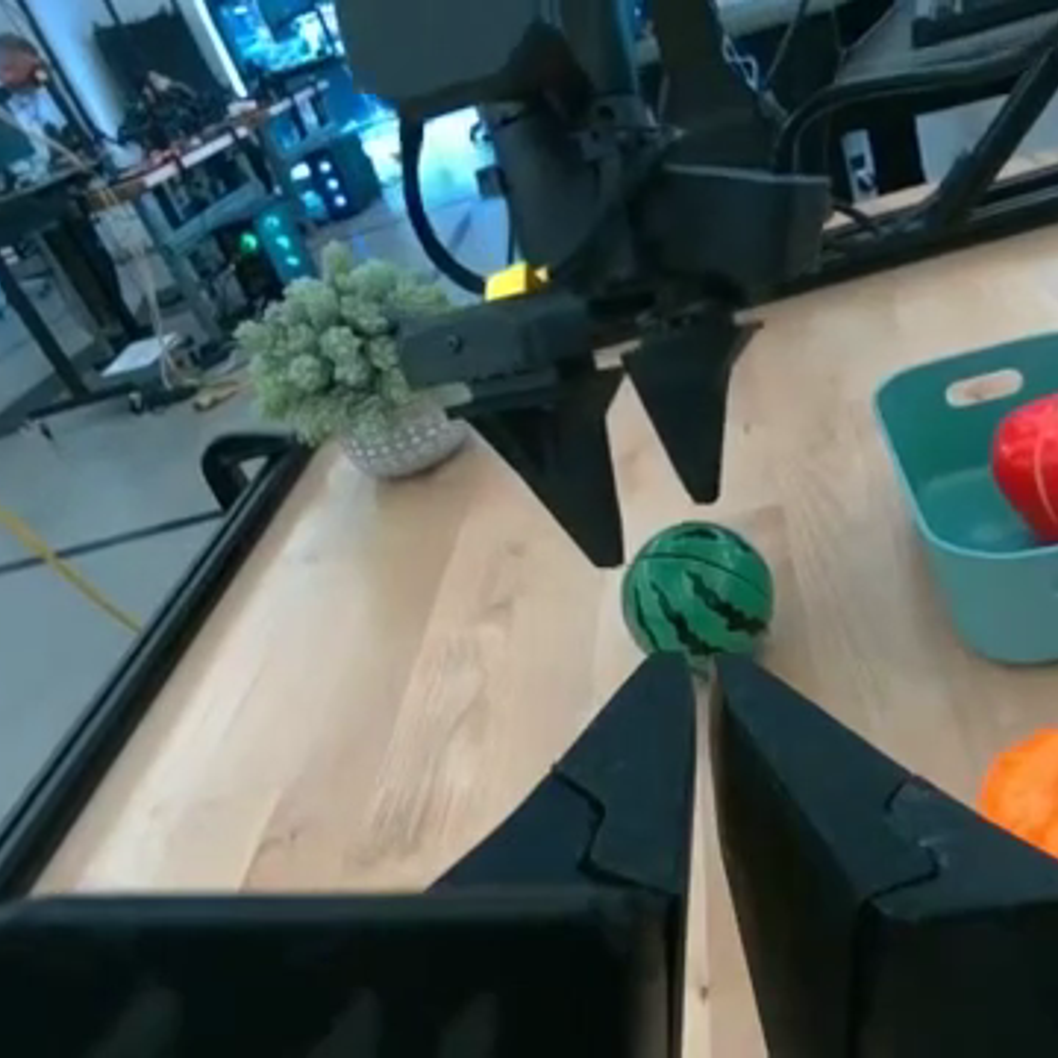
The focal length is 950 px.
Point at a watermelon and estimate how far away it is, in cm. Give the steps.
Location: (697, 589)
Endpoints: (621, 592), (771, 592)
Size in pixels = 771 − 621 = 150 px
Real size ≈ 5.8 cm
Depth = focal length × real size ÷ size in pixels = 950 × 5.8 ÷ 150 = 36.7 cm
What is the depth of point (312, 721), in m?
0.454
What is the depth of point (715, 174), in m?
0.311
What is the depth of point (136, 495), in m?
3.432
